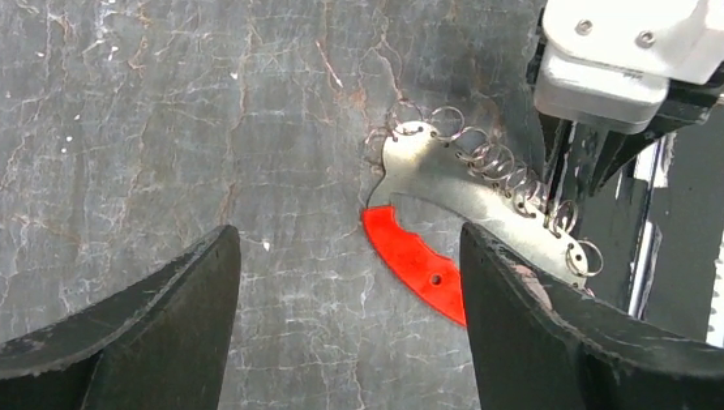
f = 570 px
<question>Please tell me the depth of the spot at pixel (594,317) as seen from the camera. Measure in cm. Answer in a sentence.</question>
<answer>The camera is 8.8 centimetres from the spot at pixel (594,317).</answer>
<question>Measure how far the spot at pixel (301,88) and the spot at pixel (364,404) are from each other. Measure in cm. Answer in a sentence.</question>
<answer>That's roughly 19.2 centimetres.</answer>
<question>In the actual world, the spot at pixel (594,317) is how far from the spot at pixel (457,272), in cm? Answer in a sentence.</question>
<answer>The distance is about 25.6 centimetres.</answer>
<question>Determine the distance from the spot at pixel (491,205) to the spot at pixel (239,56). Measure in cm. Tell me briefly.</question>
<answer>About 18.2 centimetres.</answer>
<question>Quick one: depth of the spot at pixel (457,272), in cm? Tell me briefly.</question>
<answer>Somewhere near 34.2 centimetres.</answer>
<question>For this image, is the spot at pixel (682,142) less than 20 centimetres away from the camera?</question>
<answer>No</answer>
<question>How far from the camera would you say the spot at pixel (239,56) is, in cm? Tell me briefly.</question>
<answer>34.5 centimetres.</answer>
